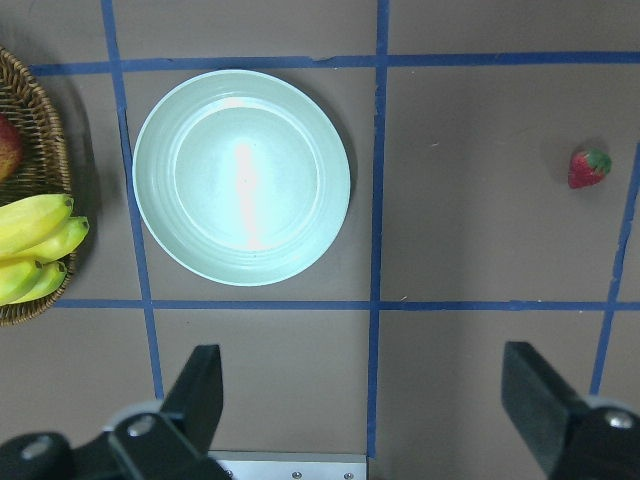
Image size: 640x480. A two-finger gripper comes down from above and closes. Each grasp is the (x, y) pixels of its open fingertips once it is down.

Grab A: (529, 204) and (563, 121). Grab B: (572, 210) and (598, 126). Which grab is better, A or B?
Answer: B

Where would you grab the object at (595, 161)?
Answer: [[544, 196], [622, 135]]

